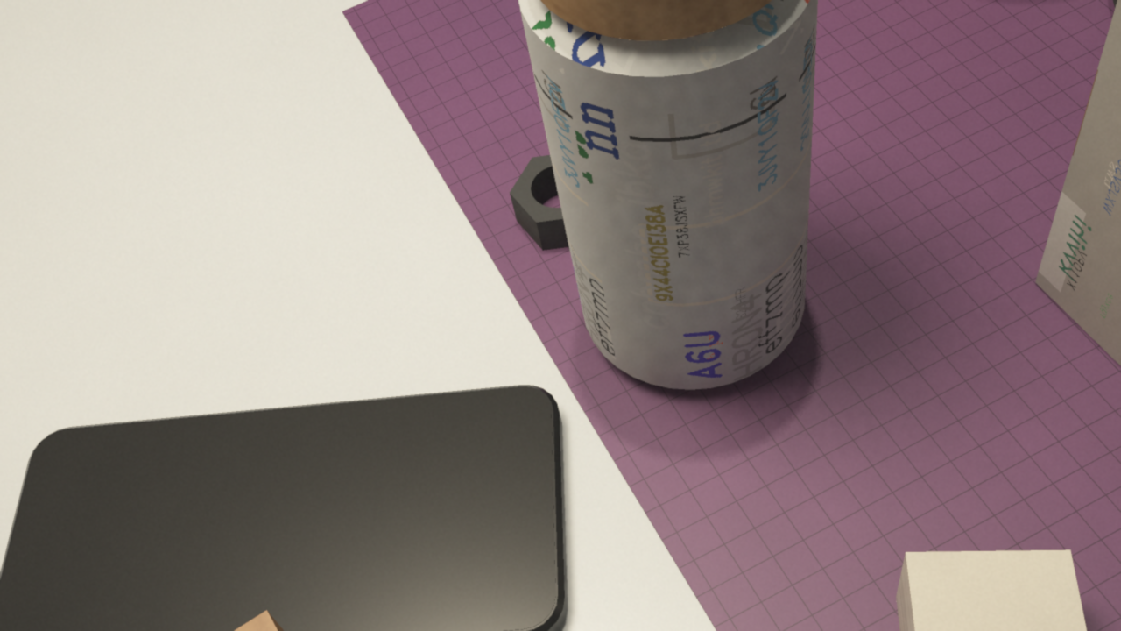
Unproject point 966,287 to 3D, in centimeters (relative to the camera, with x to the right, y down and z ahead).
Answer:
(11.2, -0.8, 34.7)

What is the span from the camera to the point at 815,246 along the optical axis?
0.36m

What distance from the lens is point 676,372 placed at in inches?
12.89

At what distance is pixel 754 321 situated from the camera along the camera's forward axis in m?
0.31

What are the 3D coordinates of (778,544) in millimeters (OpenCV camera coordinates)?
(54, 57, 311)

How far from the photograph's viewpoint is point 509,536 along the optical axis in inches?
12.36

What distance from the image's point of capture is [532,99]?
1.352ft

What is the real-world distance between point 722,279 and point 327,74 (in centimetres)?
19.7

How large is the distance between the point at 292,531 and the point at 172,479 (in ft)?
0.13

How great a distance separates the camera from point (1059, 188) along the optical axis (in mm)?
363

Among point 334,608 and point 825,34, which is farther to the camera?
point 825,34

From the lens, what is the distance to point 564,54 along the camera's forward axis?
247 mm

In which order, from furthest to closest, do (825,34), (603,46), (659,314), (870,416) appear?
(825,34) → (870,416) → (659,314) → (603,46)

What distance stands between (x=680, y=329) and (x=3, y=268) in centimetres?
22.8

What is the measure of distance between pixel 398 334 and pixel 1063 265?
0.18 meters

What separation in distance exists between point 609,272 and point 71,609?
161 mm

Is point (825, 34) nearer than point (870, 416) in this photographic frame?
No

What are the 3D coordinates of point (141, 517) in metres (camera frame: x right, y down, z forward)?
(-0.111, 0.053, 0.332)

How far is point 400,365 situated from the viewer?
35.9 cm

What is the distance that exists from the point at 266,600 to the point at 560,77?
0.15 m

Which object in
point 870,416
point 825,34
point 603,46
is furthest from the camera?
point 825,34

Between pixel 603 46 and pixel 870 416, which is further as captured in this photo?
pixel 870 416

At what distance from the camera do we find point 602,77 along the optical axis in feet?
0.81
